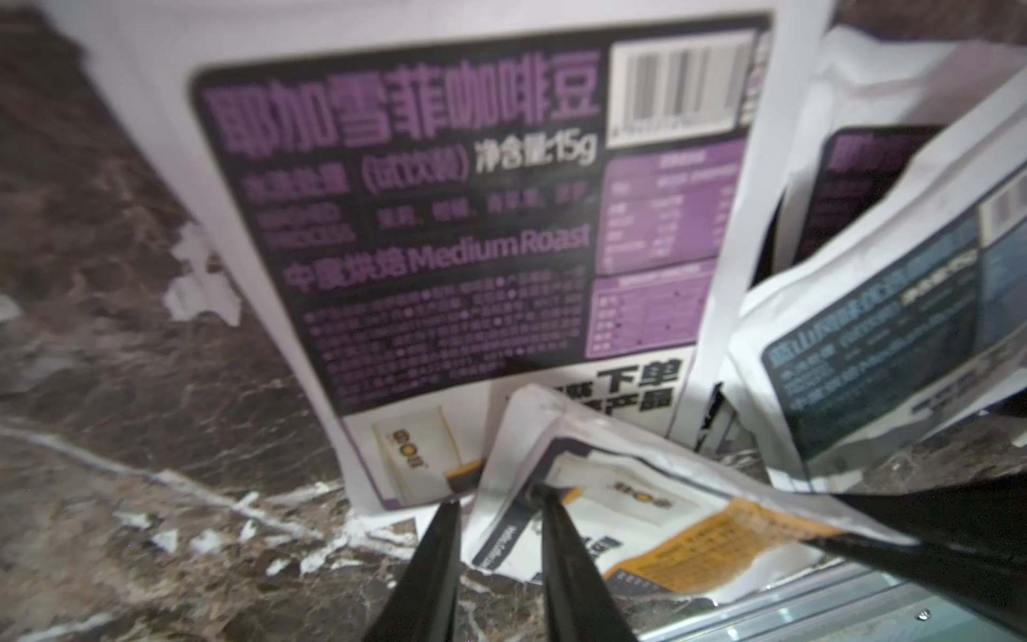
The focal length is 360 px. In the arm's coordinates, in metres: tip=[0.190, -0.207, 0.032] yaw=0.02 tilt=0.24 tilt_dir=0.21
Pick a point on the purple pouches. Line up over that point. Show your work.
Purple pouches: pixel (444, 221)
Where the gripper would land: (498, 510)
Gap right in the image ≈ -0.010 m
Gap up in the image ≈ 0.074 m
Image right, in the arm's axes = (cos(yaw), sin(yaw)) = (cos(0.02), sin(0.02)) = (1.000, 0.020)
Image up, in the arm's axes = (-sin(yaw), cos(yaw)) = (-0.020, 1.000)
Move = gap right × image right + gap up × image up = -0.010 × (1.000, 0.020) + 0.074 × (-0.020, 1.000) = (-0.011, 0.074) m
New position = tip + move = (0.190, -0.207) + (-0.011, 0.074) = (0.179, -0.133) m
Distance to move = √((-0.011)² + 0.074²) = 0.075 m
Lined up before the move (within 0.02 m)? 0.075 ≥ 0.02, so no
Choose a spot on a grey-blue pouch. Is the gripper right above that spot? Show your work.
Grey-blue pouch: pixel (889, 334)
Where the gripper would land: (498, 510)
Gap right in the image ≈ 0.098 m
Gap up in the image ≈ 0.045 m
Image right, in the arm's axes = (cos(yaw), sin(yaw)) = (cos(0.02), sin(0.02)) = (1.000, 0.020)
Image up, in the arm's axes = (-sin(yaw), cos(yaw)) = (-0.020, 1.000)
Move = gap right × image right + gap up × image up = 0.098 × (1.000, 0.020) + 0.045 × (-0.020, 1.000) = (0.097, 0.047) m
New position = tip + move = (0.190, -0.207) + (0.097, 0.047) = (0.287, -0.160) m
Distance to move = √(0.097² + 0.047²) = 0.108 m
Lined up (within 0.02 m)? 0.108 ≥ 0.02, so no
